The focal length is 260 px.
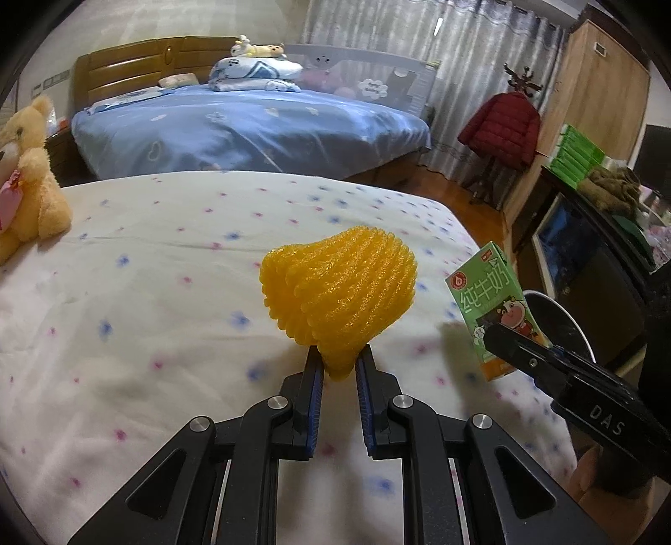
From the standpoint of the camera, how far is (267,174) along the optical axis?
0.330m

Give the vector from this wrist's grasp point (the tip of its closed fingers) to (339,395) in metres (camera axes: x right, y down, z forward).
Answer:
(0.000, 0.030, 0.017)

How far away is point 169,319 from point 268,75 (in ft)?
5.813

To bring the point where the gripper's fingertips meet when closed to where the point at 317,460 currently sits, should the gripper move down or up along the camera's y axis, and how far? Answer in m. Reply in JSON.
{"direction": "down", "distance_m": 0.058}

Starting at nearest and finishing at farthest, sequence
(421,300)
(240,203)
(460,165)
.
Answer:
(421,300) → (240,203) → (460,165)

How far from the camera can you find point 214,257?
0.667ft

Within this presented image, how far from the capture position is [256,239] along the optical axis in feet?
0.756

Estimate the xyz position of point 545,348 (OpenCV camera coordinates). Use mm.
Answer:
(112, 33, 105)

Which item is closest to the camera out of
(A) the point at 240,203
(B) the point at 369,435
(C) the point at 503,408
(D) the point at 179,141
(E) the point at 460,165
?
(B) the point at 369,435

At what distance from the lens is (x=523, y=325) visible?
0.126m

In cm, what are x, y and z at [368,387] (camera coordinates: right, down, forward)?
(1.0, 3.5, 8.6)

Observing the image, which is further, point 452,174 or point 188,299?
point 452,174

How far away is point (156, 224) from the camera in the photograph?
216 millimetres

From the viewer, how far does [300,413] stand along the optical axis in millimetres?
74

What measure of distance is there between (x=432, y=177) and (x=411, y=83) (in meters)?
0.938

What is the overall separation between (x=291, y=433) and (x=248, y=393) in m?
0.078

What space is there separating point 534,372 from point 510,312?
0.044 m

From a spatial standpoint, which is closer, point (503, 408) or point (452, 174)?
point (503, 408)

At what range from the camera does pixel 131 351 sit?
0.128 metres

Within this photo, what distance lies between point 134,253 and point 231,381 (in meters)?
0.160

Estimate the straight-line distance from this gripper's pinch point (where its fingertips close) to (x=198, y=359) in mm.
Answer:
90

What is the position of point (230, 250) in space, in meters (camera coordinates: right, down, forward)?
(-0.097, -0.033, 0.214)

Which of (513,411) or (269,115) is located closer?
(513,411)

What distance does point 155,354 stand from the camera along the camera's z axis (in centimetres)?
13.3

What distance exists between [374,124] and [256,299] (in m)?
0.968

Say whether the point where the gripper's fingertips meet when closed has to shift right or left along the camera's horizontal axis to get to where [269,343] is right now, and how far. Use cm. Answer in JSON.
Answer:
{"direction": "left", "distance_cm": 4.6}

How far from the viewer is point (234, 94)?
929 millimetres
